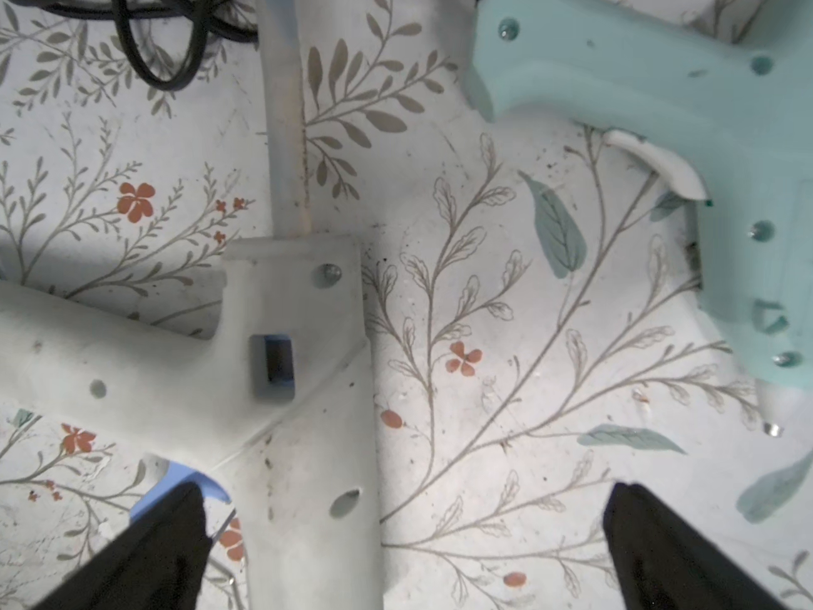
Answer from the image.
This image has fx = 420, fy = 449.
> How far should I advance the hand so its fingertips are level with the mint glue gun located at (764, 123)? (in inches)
The fingertips would come level with the mint glue gun located at (764, 123) after a forward move of 2.0 inches.
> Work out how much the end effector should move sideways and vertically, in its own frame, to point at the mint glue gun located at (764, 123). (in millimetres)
The in-plane displacement from the gripper axis to the mint glue gun located at (764, 123) amounts to 89 millimetres to the right and 70 millimetres up.
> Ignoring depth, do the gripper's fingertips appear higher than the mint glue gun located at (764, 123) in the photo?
No.
